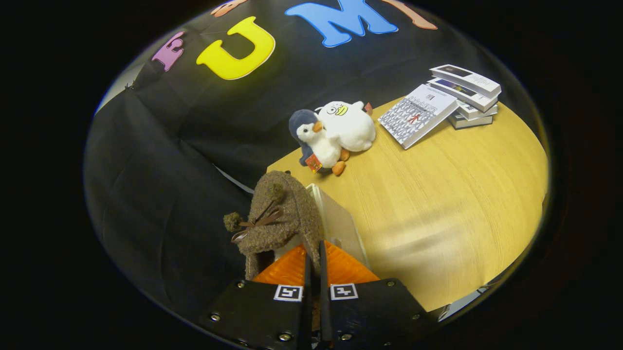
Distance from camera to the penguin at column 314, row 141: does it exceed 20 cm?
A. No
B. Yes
B

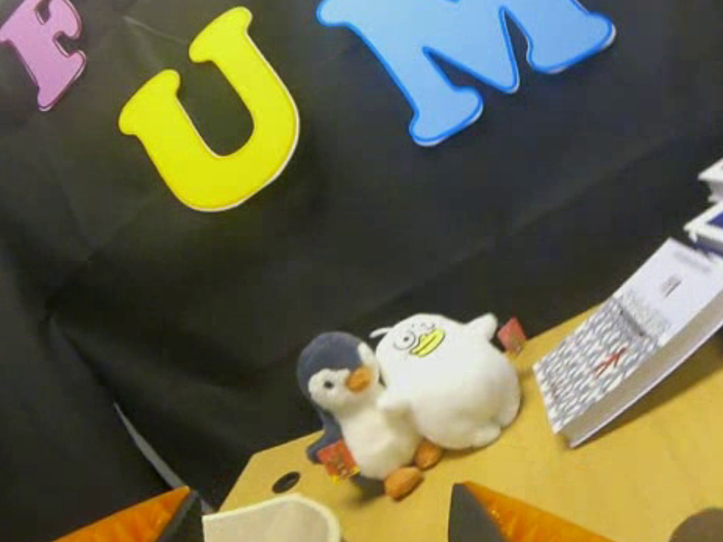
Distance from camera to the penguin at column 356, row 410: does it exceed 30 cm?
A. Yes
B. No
A

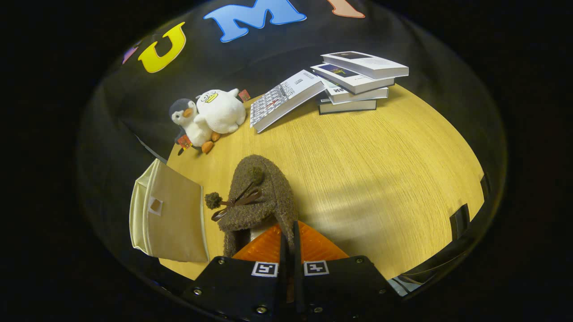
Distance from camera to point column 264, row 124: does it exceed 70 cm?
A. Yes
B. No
B

